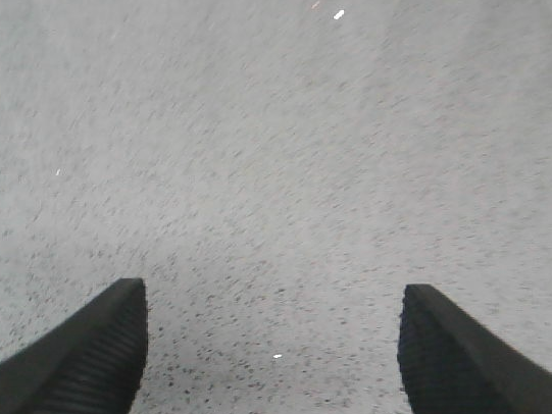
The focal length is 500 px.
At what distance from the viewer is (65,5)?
19.08 inches

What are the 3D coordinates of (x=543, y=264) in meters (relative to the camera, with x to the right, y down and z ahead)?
(0.194, 0.042, 0.369)

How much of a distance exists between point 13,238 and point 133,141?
4.43 inches

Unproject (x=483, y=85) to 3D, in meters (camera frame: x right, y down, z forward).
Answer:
(0.198, -0.117, 0.482)

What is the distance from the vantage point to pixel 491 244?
1.232 ft

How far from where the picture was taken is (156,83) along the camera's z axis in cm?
43.8

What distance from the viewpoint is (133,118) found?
41.2cm

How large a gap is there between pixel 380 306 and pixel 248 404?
10.7 cm

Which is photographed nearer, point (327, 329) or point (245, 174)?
point (327, 329)

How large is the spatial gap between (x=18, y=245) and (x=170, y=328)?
0.120 m

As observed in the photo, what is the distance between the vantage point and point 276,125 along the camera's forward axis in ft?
1.392

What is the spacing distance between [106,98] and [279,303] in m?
0.230

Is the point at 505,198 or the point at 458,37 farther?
the point at 458,37

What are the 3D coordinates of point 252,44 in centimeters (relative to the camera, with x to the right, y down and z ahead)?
(-2.3, -15.7, 48.3)

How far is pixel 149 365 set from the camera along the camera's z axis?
108 millimetres

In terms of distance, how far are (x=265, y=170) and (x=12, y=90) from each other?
0.222 metres

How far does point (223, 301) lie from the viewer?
0.327 meters

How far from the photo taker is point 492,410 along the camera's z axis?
0.238 feet

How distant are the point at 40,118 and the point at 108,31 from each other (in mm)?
121

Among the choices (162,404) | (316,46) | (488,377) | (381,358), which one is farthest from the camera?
(316,46)

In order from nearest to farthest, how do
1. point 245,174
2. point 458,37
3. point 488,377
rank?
point 488,377, point 245,174, point 458,37

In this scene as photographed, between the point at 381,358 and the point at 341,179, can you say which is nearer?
the point at 381,358

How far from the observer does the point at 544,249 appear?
37.7 centimetres
